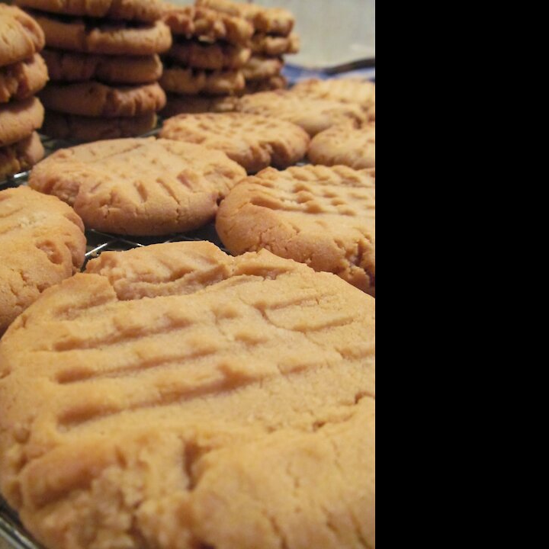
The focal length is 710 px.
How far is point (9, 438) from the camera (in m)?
0.126
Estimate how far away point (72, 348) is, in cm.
14.1
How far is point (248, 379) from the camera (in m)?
0.133
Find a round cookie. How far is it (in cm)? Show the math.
Position in the image: (139, 184)
Edge pixels: (28, 181), (241, 179)
Apparent size = sqrt((241 - 28)^2 + (181 - 179)^2) = 213 px
Real size ≈ 6.9 cm
Depth = focal length * real size / apparent size = 710 * 6.9 / 213 = 23.0 cm
